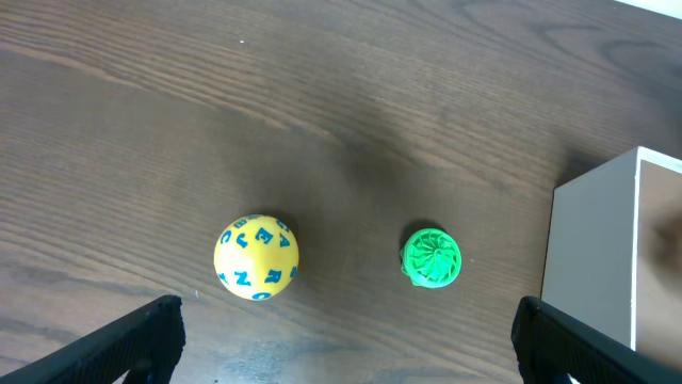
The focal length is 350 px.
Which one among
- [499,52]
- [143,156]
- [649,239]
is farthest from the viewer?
[499,52]

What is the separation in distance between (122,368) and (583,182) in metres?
0.384

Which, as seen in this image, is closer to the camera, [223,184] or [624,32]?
[223,184]

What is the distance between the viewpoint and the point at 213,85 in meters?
0.367

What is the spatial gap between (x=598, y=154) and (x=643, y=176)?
11.1cm

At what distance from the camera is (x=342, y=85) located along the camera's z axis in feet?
1.266

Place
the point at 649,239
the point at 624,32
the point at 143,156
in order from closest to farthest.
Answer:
1. the point at 143,156
2. the point at 649,239
3. the point at 624,32

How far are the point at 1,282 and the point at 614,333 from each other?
470 millimetres

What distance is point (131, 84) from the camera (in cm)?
35.6

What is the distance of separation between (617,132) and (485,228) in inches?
8.80

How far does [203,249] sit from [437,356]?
0.746 ft

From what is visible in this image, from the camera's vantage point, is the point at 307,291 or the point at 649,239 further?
the point at 649,239

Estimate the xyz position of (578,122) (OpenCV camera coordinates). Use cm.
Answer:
(27.9, -8.4, 40.8)

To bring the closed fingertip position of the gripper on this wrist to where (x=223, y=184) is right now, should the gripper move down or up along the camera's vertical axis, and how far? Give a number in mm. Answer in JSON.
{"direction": "up", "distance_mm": 42}

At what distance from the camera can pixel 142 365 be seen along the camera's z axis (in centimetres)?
8.2

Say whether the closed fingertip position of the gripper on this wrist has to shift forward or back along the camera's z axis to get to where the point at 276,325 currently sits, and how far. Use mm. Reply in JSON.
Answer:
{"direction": "forward", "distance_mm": 199}

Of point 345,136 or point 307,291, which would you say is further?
point 345,136

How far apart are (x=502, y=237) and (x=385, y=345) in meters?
0.158

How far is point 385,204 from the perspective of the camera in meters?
0.344

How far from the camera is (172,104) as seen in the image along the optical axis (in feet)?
1.161

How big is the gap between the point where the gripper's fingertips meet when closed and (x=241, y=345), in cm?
22.8

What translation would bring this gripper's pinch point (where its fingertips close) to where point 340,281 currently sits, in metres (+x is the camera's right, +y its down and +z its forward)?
(-0.001, 0.046, 0.218)

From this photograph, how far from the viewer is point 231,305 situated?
0.968 feet

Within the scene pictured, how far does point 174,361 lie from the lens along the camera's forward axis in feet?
0.301

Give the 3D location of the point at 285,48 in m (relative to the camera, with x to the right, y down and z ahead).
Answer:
(-0.067, -0.165, 0.395)

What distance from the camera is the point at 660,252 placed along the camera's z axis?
1.164 ft

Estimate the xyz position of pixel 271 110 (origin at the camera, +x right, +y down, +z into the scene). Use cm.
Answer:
(-7.6, -8.7, 36.5)
